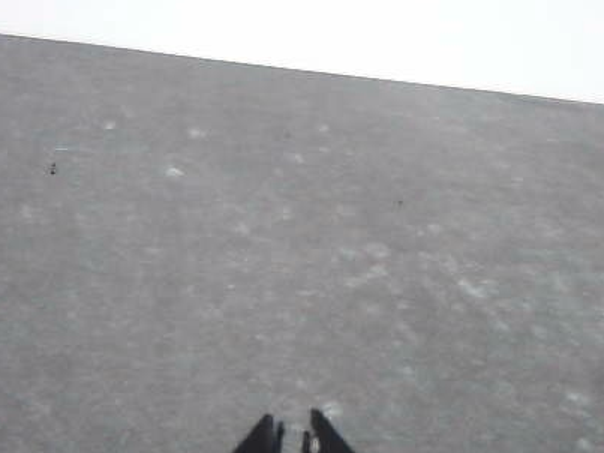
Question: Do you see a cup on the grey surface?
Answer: No, there's no cup.

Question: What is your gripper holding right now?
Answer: Nothing that can be seen.

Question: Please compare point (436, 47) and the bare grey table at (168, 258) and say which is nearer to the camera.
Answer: The bare grey table at (168, 258).

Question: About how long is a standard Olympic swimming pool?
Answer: A standard Olympic swimming pool is 50 metres long.

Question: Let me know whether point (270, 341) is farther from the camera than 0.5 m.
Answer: No.

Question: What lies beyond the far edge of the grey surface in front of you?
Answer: A plain bright white area lies beyond the far edge of the grey surface.

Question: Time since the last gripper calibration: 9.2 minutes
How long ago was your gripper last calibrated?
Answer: My gripper was last calibrated 9.2 minutes ago.

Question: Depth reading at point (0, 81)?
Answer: Approximately 0.564 m.

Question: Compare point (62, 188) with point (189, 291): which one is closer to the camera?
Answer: Point (189, 291).

